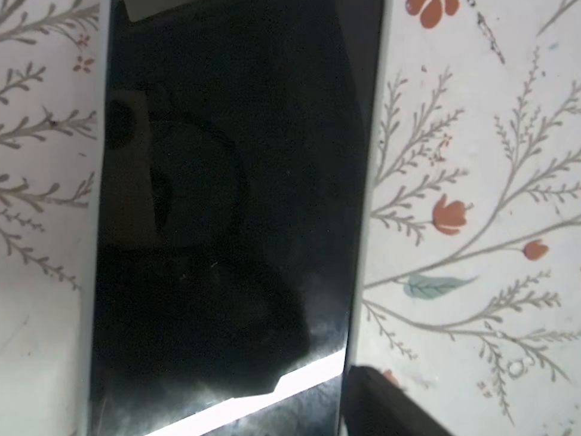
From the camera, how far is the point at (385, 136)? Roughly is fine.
About 12 centimeters.
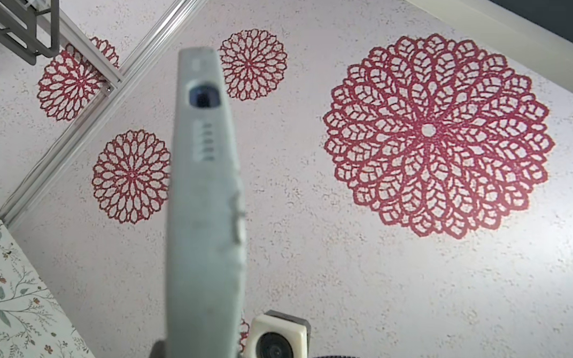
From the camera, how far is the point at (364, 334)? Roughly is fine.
About 72 centimeters.
